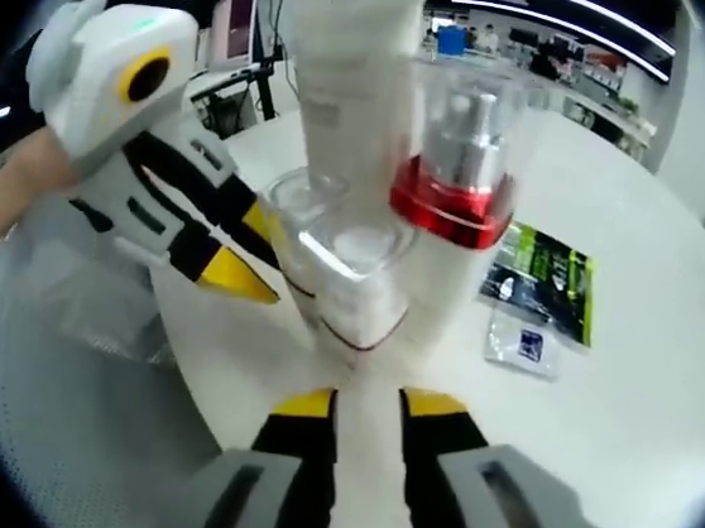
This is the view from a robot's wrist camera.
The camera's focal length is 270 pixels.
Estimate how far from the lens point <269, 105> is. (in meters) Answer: 0.652 meters, roughly.
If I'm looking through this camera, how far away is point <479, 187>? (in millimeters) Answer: Point <479, 187> sits about 65 millimeters away.
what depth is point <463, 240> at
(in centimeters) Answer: Around 7.0 centimeters.
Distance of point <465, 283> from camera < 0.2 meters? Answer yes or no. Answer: Yes
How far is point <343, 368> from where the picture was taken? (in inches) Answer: I'd estimate 6.6 inches.
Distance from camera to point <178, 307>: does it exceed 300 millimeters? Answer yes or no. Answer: No
